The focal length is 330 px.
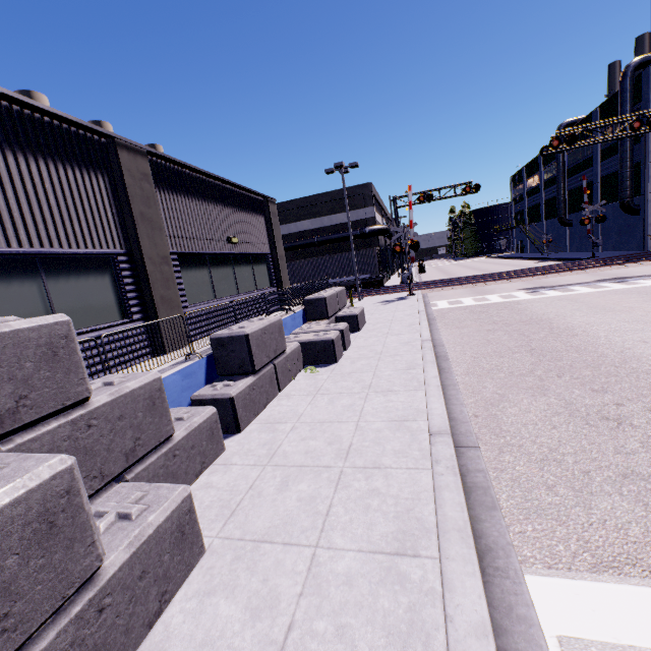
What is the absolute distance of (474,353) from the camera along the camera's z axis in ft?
31.8

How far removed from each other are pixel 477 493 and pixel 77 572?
4126 millimetres

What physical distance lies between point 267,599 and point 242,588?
0.98ft

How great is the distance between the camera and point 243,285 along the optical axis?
496 inches

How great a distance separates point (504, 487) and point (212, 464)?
14.3 feet

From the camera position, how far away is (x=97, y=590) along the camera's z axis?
2.47m

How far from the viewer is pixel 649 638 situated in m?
2.49

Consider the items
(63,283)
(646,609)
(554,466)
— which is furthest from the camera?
(63,283)

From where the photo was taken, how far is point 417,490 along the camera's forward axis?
406 cm

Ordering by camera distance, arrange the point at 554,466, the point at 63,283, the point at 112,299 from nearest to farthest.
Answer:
the point at 554,466 < the point at 63,283 < the point at 112,299

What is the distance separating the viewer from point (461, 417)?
237 inches

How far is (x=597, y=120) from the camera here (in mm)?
34219

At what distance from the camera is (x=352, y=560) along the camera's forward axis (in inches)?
127

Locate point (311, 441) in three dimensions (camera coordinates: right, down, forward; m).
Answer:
(-0.24, 2.01, 5.61)

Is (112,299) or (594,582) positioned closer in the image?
(594,582)

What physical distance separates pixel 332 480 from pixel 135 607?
8.04ft

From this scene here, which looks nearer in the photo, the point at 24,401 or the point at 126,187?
the point at 24,401

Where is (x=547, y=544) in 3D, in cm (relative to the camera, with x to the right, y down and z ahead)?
(230, 227, 337)

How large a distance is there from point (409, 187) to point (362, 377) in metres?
18.4

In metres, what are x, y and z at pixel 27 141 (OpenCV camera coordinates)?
(-5.23, -3.23, 5.72)

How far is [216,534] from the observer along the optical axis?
12.7 ft

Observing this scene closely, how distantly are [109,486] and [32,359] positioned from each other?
1.69m

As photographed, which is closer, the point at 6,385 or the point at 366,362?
the point at 6,385
